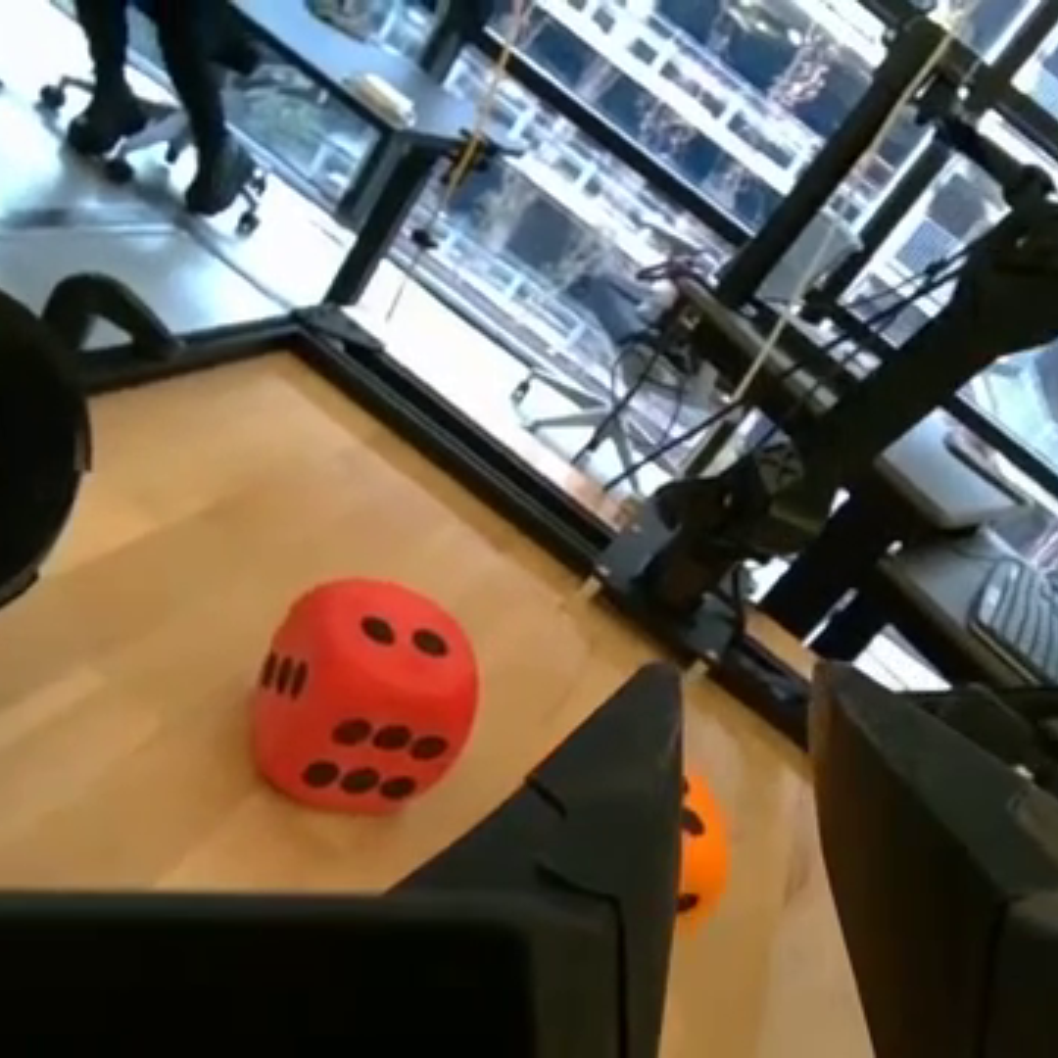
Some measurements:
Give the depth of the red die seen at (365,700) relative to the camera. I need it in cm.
about 44.2 cm

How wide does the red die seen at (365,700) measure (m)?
about 0.111 m

